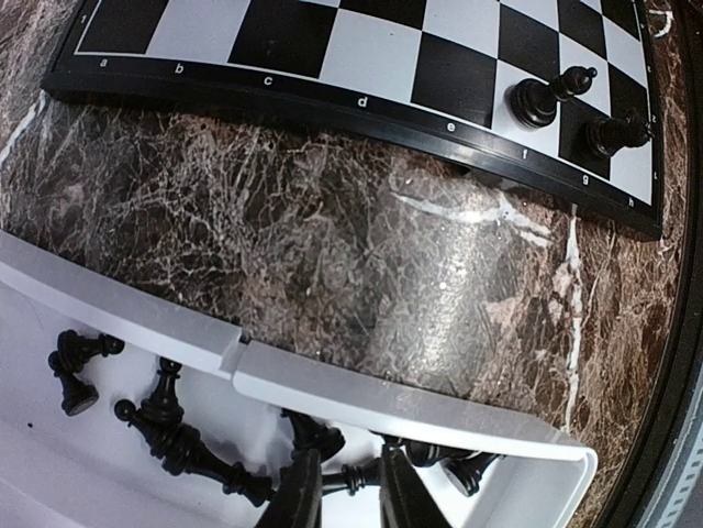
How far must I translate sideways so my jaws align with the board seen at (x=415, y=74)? 0.023 m to the right.
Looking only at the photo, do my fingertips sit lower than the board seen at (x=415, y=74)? Yes.
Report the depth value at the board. 0.118 m.
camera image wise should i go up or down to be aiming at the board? Up.
